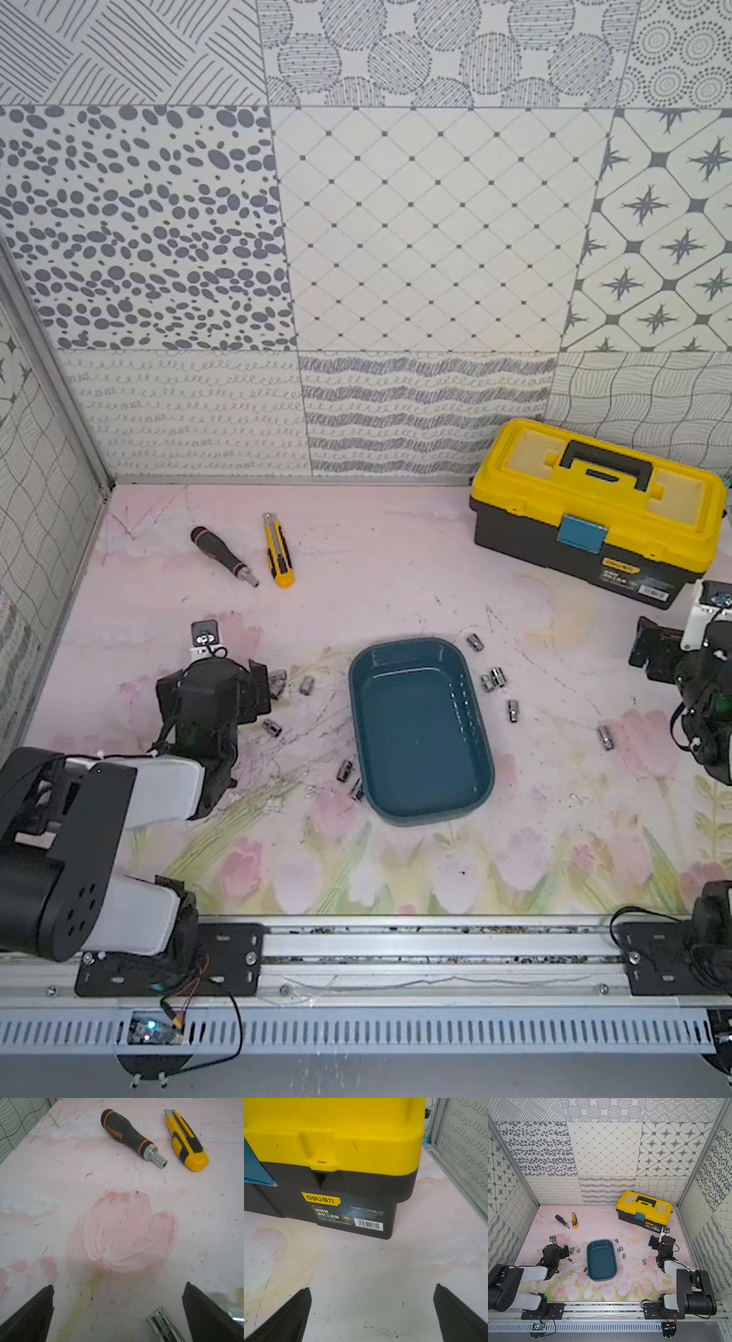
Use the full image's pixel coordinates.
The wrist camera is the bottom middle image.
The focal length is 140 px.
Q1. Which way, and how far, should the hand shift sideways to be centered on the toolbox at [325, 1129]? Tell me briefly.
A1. From here, 3.5cm to the left.

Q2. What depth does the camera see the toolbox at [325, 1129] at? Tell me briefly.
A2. Its depth is about 10.3cm.

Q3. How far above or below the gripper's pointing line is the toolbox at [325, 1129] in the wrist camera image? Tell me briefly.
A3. 9.7cm up.

